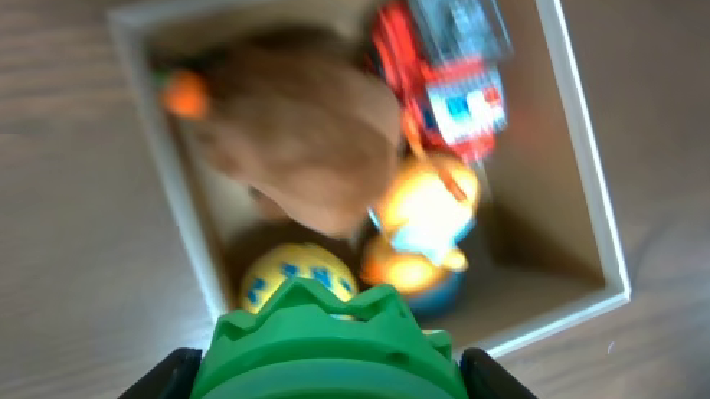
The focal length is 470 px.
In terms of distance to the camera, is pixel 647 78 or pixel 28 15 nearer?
pixel 28 15

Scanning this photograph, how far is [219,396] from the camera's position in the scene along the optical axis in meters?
0.069

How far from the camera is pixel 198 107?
0.716ft

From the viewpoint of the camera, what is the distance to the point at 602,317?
1.174 ft

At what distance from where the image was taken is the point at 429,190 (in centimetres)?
23.6

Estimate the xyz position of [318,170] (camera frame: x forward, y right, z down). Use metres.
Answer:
(0.216, -0.017, -0.013)

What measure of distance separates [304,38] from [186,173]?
105 mm

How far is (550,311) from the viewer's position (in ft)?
0.784

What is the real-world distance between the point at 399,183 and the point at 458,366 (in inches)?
5.97

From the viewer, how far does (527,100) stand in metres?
0.246

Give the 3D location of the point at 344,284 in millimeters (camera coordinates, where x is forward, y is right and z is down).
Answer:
(246, -6, 45)

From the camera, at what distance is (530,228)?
0.284 metres

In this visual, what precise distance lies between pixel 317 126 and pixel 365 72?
1.66 inches

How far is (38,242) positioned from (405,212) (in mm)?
212

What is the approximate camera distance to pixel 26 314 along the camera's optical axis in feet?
0.845

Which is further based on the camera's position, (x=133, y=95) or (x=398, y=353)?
(x=133, y=95)

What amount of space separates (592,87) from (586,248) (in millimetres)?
152

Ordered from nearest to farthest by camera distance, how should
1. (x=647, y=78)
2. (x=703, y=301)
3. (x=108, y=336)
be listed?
(x=108, y=336) < (x=647, y=78) < (x=703, y=301)

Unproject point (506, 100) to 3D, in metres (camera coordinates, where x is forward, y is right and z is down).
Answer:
(0.262, 0.081, -0.054)

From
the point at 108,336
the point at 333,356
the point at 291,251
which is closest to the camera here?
the point at 333,356

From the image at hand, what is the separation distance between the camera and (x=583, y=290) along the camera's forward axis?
0.250 meters

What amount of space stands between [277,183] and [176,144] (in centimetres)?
7.7

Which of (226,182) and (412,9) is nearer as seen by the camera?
(412,9)
